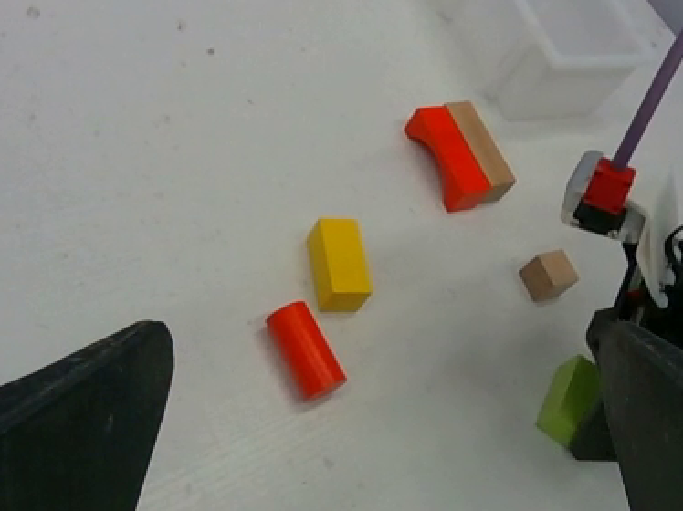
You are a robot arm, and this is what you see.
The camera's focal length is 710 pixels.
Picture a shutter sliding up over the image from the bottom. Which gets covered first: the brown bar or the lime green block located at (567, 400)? the lime green block
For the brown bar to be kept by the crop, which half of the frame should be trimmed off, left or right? left
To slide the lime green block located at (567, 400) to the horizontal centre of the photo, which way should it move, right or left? left
